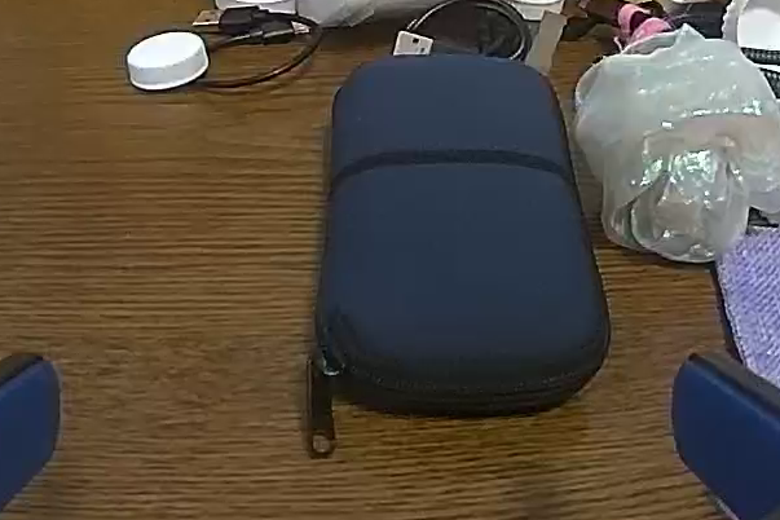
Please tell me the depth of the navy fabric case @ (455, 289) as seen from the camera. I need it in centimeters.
23.0 centimeters
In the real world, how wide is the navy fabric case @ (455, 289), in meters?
0.071 meters
